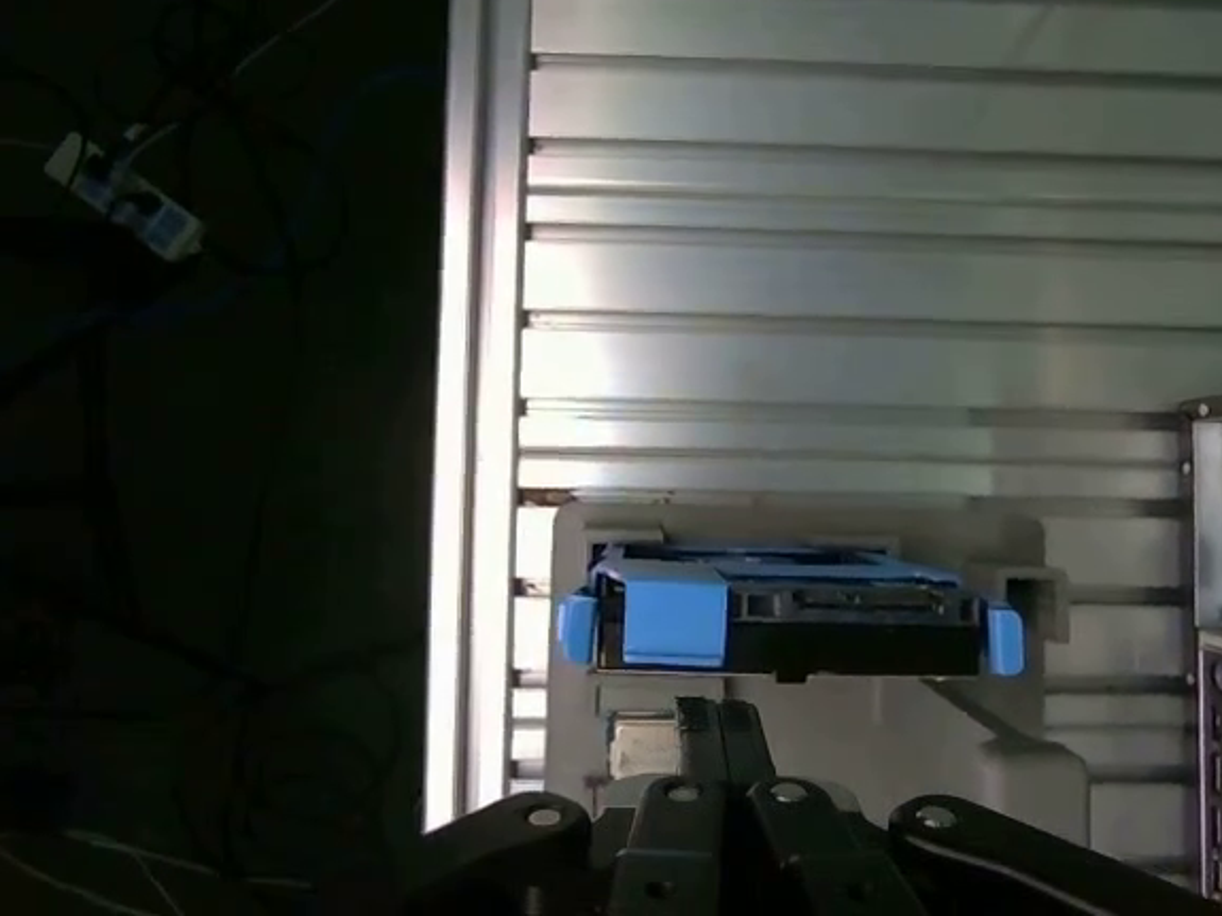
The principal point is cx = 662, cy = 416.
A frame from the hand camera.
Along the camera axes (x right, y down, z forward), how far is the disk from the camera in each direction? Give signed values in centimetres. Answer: [3.6, 5.2, 21.8]
